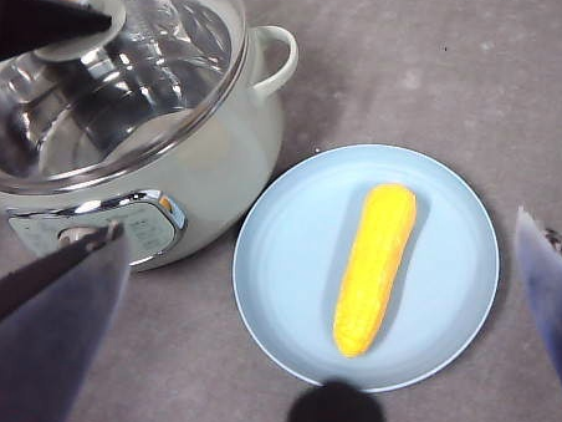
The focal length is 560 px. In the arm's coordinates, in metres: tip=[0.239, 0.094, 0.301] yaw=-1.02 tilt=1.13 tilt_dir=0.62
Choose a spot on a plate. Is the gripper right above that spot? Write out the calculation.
Plate: at (291, 293)
Going straight down, the gripper lands: below the picture
Gap right in the picture ~ -0.061 m
Gap up in the picture ~ 0.129 m
Picture right, in the arm's axes = (cos(yaw), sin(yaw)) = (cos(-1.02), sin(-1.02)) = (0.523, -0.852)
Picture up, in the arm's axes = (-sin(yaw), cos(yaw)) = (0.852, 0.523)
Move = gap right * picture right + gap up * picture up = -0.061 * (0.523, -0.852) + 0.129 * (0.852, 0.523) = (0.078, 0.119) m
Goal = tip + move = (0.239, 0.094) + (0.078, 0.119) = (0.317, 0.213) m
Distance to move = sqrt(0.078**2 + 0.119**2) = 0.142 m
Lined up (within 0.02 m)? 0.142 >= 0.02, so no
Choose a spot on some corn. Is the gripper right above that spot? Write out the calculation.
Corn: at (376, 267)
Going straight down, the gripper lands: below the picture
Gap right in the picture ~ 0.006 m
Gap up in the picture ~ 0.128 m
Picture right, in the arm's axes = (cos(yaw), sin(yaw)) = (cos(-1.02), sin(-1.02)) = (0.523, -0.852)
Picture up, in the arm's axes = (-sin(yaw), cos(yaw)) = (0.852, 0.523)
Move = gap right * picture right + gap up * picture up = 0.006 * (0.523, -0.852) + 0.128 * (0.852, 0.523) = (0.112, 0.062) m
Goal = tip + move = (0.239, 0.094) + (0.112, 0.062) = (0.351, 0.156) m
Distance to move = sqrt(0.112**2 + 0.062**2) = 0.128 m
Lined up (within 0.02 m)? 0.128 >= 0.02, so no
